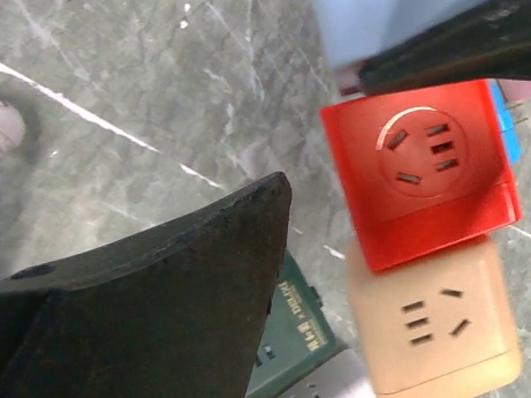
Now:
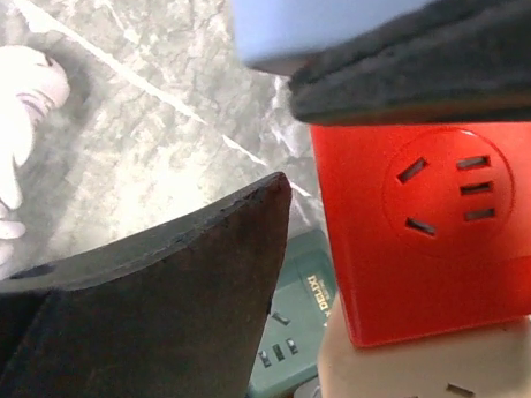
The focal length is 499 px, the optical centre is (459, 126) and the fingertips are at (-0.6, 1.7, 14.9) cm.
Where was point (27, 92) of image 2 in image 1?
out of view
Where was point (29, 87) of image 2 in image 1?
out of view
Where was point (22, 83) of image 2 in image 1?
out of view
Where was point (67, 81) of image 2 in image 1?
[22, 120]
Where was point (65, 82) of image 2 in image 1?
[21, 121]
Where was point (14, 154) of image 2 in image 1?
out of view
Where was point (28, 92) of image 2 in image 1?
out of view
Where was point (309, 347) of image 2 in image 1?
[287, 349]
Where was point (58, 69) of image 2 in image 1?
[12, 109]
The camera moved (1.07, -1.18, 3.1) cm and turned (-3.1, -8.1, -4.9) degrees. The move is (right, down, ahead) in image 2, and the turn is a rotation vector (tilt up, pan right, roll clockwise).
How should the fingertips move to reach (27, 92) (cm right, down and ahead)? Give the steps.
In image 1: out of view, so can't triangulate
Depth ≈ 20.7 cm
Right of the camera ≈ -18.2 cm
Down from the camera ≈ -1.4 cm
Offset = (right, down, depth) − fingertips = (-18.2, -1.4, 20.7) − (-0.6, 1.7, 14.9) = (-17.6, -3.1, 5.8) cm
Between the fingers? no
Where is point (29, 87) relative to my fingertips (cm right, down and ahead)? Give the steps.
In image 1: out of view, so can't triangulate
Depth ≈ 20.8 cm
Right of the camera ≈ -18.2 cm
Down from the camera ≈ -1.7 cm
Offset = (right, down, depth) − fingertips = (-18.2, -1.7, 20.8) − (-0.6, 1.7, 14.9) = (-17.6, -3.4, 5.9) cm
Between the fingers? no
